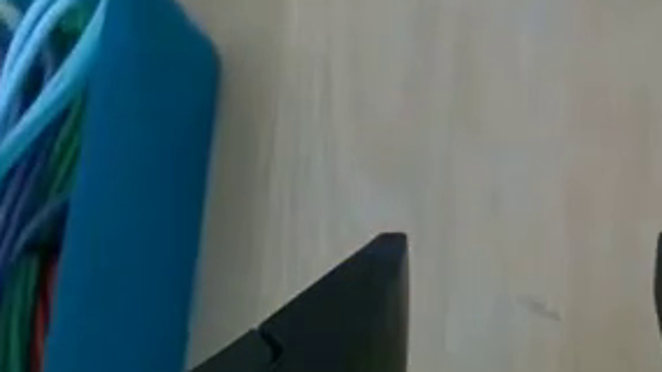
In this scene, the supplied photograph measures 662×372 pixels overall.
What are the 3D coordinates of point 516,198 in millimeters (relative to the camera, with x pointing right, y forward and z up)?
(54, 214, -4)

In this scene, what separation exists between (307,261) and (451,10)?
9.0 centimetres

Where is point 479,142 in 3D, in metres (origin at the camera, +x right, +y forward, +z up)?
(0.045, 0.221, 0.013)

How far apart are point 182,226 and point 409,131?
0.243 feet

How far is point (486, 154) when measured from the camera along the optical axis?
0.721ft

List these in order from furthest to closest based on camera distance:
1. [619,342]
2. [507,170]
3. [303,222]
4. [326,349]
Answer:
[303,222]
[507,170]
[619,342]
[326,349]

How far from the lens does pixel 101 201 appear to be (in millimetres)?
195

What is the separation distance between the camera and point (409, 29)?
23.7cm

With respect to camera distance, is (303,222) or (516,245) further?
(303,222)

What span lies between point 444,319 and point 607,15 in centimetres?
10.3

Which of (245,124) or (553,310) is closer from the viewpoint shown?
(553,310)

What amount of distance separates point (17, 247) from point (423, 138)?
12.0 cm

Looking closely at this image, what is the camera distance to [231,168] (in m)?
0.250

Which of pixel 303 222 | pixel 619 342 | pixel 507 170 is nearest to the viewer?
pixel 619 342

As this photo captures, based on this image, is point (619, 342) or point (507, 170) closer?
point (619, 342)

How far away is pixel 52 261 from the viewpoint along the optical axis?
24.4 cm

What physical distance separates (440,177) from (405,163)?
1.2cm

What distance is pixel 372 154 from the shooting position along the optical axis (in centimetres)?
23.3

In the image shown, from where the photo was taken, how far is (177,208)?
0.234 metres

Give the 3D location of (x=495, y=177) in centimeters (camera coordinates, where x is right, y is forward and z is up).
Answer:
(4.9, 21.8, 0.2)

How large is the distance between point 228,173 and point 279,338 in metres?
0.177

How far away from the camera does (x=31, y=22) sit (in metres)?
0.196

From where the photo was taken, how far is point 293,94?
9.74 inches
